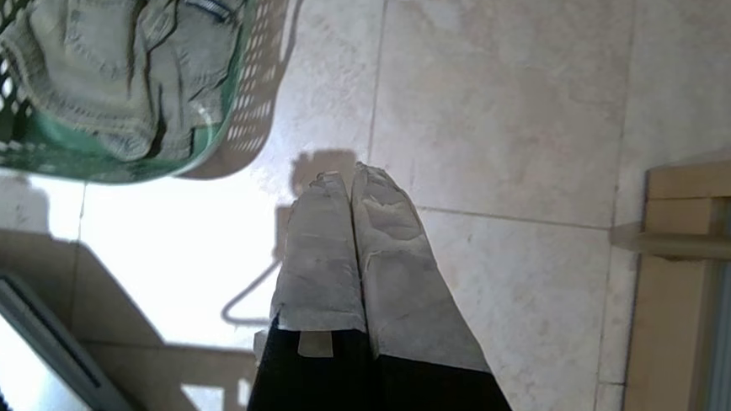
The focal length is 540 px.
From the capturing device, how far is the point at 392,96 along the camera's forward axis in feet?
2.280

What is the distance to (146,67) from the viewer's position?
58.4 centimetres

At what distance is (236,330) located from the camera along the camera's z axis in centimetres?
66.0

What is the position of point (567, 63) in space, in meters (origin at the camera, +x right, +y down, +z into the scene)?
(0.261, -0.186, 0.745)

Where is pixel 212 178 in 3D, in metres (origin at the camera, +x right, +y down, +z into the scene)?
(-0.188, -0.033, 0.651)

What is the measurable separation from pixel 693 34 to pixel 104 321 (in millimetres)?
855

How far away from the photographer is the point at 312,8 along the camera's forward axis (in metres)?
0.683

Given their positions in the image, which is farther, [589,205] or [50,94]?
[589,205]

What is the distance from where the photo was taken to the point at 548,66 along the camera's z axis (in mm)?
740

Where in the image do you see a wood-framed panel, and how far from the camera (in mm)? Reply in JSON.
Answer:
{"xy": [730, 307], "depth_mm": 649}

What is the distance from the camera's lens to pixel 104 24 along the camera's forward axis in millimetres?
551

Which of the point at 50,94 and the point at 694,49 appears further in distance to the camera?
the point at 694,49

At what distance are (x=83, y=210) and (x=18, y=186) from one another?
0.079 meters

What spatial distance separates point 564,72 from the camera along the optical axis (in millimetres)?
744

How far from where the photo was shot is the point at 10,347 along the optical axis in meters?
0.376

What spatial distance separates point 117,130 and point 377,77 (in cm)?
32.1

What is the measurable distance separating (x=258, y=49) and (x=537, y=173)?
1.288ft
